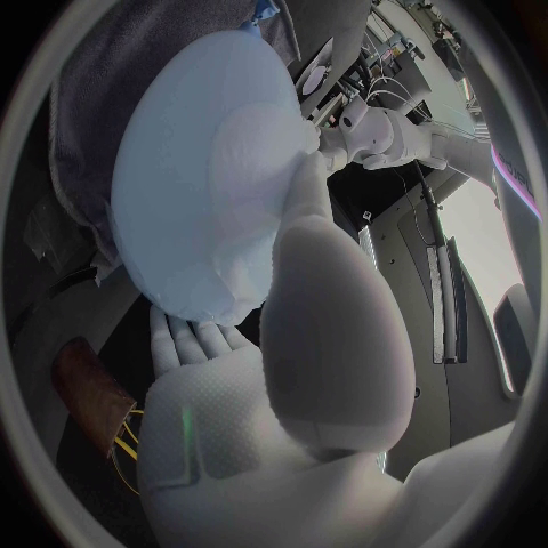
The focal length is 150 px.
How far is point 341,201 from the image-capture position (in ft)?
7.99

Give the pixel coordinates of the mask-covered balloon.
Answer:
[200, 184]

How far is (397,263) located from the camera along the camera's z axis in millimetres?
1606

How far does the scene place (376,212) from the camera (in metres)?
2.39

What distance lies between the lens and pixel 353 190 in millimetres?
2324

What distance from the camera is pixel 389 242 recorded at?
6.184ft
